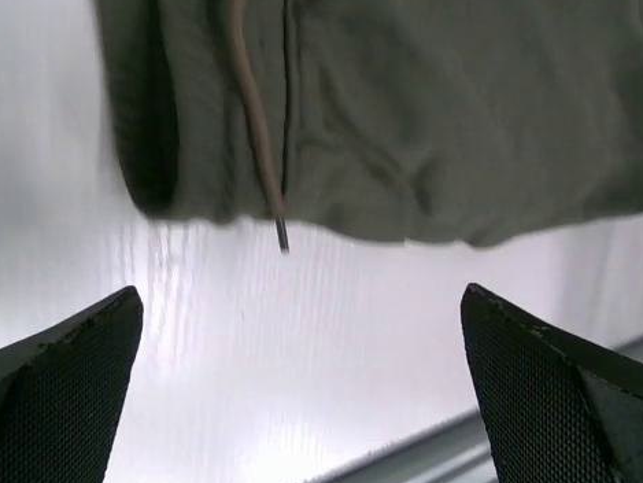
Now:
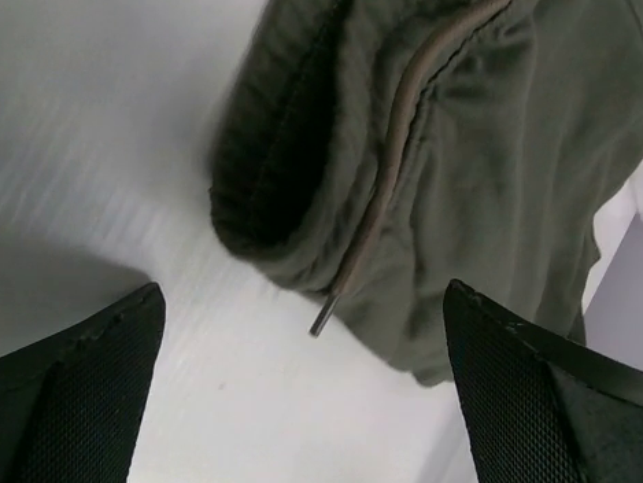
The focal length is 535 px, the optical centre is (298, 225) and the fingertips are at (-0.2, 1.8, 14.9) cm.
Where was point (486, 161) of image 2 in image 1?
[382, 37]
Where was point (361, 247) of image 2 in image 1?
[265, 172]
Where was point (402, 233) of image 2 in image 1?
[322, 140]
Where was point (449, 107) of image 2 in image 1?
[317, 10]
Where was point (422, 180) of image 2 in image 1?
[324, 84]
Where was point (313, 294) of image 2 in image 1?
[261, 218]
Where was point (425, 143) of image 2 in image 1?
[305, 53]
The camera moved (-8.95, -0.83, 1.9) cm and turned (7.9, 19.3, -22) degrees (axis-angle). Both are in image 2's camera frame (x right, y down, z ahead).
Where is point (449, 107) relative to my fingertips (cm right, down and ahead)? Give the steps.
In image 1: (317, 10)
Lens distortion: small
With the camera's turn undone = (317, 10) rotated by (-7.9, -19.3, 22) degrees = (205, 75)
Parallax in x = 205 − 449 = -244 px
Pixels from centre = 205 − 298 = -93 px
Depth = (focal length × move right − pixels from centre × move ahead) / parallax = (535 × (-8.95) − (-93) × 1.9) / (-244) = (-4788.25 − (-176.7)) / (-244) = -4611.55 / (-244) = 18.9 cm
Right of the camera = (x − centre x) × depth / focal length = (449 − 298) × 18.9 / 535 = 5.3 cm
Down from the camera = (y − centre y) × depth / focal length = (107 − 225) × 18.9 / 535 = -4.2 cm
Offset = (right, down, depth) − fingertips = (5.3, -4.2, 18.9) − (-0.2, 1.8, 14.9) = (5.5, -6.0, 4.0) cm
If I closed now, would that point be between the fingertips? no
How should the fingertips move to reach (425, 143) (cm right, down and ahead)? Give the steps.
In image 1: (305, 53)
Lens distortion: small
With the camera's turn undone = (305, 53) rotated by (-7.9, -19.3, 22) degrees = (178, 106)
Parallax in x = 178 − 425 = -247 px
Pixels from centre = 178 − 298 = -120 px
Depth = (focal length × move right − pixels from centre × move ahead) / parallax = (535 × (-8.95) − (-120) × 1.9) / (-247) = (-4788.25 − (-228)) / (-247) = -4560.25 / (-247) = 18.5 cm
Right of the camera = (x − centre x) × depth / focal length = (425 − 298) × 18.5 / 535 = 4.4 cm
Down from the camera = (y − centre y) × depth / focal length = (143 − 225) × 18.5 / 535 = -2.8 cm
Offset = (right, down, depth) − fingertips = (4.4, -2.8, 18.5) − (-0.2, 1.8, 14.9) = (4.6, -4.6, 3.6) cm
If I closed now, would that point be between the fingertips? no
